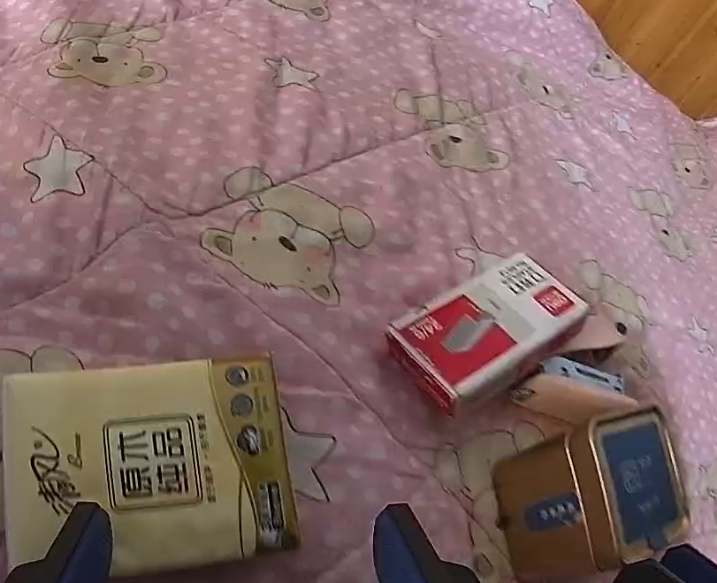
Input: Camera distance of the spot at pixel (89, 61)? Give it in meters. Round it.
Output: 0.21 m
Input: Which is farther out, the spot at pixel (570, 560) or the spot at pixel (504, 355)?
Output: The spot at pixel (504, 355)
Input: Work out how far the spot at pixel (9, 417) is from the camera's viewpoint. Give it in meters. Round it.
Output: 0.11 m
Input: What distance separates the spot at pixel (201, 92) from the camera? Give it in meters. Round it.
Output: 0.22 m
